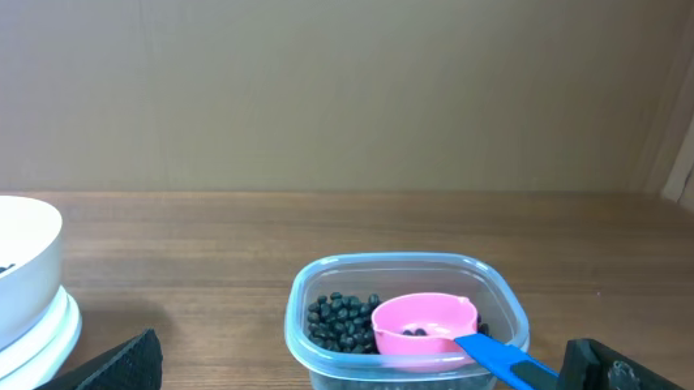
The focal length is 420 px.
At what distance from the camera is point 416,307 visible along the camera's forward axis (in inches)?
12.78

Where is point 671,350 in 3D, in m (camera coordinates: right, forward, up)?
(0.281, 0.347, -0.135)

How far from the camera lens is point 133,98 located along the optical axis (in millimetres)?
576

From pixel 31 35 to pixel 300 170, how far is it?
369mm

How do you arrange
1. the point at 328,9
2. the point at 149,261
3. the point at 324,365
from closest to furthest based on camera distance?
the point at 324,365, the point at 149,261, the point at 328,9

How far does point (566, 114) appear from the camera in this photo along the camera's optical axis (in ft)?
1.982

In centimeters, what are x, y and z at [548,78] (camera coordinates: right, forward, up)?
(28.4, 58.2, 16.3)

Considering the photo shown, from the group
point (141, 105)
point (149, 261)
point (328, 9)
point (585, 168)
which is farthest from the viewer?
point (585, 168)

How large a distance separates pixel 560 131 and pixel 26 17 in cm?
72.0

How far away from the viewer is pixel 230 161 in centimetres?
61.7

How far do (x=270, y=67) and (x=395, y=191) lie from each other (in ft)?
0.824

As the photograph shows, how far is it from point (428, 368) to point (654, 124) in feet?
1.958

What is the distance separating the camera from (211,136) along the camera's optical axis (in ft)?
1.973

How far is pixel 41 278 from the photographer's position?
0.295m

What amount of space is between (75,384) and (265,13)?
536 mm

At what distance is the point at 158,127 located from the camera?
0.593m

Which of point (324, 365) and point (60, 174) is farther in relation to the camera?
point (60, 174)

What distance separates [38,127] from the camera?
58.8 cm

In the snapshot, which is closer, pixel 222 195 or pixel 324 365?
pixel 324 365

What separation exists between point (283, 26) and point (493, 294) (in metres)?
0.416

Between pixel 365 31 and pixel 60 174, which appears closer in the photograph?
pixel 365 31

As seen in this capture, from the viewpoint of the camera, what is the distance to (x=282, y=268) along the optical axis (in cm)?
45.3

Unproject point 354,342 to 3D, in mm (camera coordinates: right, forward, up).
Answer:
(5, 296, -104)
